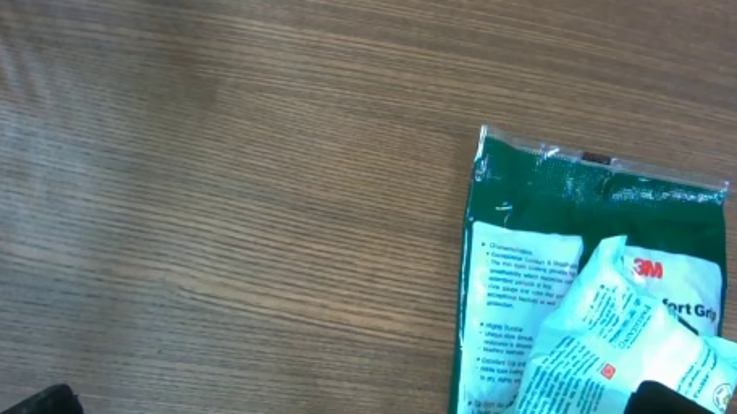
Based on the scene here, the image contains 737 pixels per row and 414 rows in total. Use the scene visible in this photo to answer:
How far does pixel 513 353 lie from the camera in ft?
0.736

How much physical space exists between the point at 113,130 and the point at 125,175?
0.070 feet

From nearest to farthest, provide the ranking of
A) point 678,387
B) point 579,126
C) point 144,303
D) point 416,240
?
1. point 678,387
2. point 144,303
3. point 416,240
4. point 579,126

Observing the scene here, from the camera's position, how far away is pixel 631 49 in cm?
28.2

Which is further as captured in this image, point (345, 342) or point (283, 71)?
point (283, 71)

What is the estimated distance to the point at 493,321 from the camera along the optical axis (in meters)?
0.227

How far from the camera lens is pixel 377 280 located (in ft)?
0.777

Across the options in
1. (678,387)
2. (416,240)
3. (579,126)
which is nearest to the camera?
(678,387)

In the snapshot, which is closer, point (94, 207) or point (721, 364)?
point (721, 364)

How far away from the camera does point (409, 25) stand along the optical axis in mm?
265

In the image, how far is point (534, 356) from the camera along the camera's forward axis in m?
0.208

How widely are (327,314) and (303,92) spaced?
103 mm

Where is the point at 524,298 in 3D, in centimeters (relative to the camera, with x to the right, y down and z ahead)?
(6.9, 4.0, 23.1)

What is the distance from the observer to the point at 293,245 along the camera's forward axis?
234 mm

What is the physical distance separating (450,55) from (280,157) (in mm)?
99

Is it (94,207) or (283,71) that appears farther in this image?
(283,71)

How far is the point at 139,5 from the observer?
24.5cm

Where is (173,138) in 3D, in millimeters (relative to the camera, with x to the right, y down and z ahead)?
(-87, -31, 235)

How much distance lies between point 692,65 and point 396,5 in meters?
0.163

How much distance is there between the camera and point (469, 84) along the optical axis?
0.263 meters

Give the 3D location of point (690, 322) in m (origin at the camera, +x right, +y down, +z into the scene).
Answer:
(0.150, 0.054, 0.242)

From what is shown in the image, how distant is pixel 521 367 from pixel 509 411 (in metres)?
0.024

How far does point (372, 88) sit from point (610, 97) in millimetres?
124
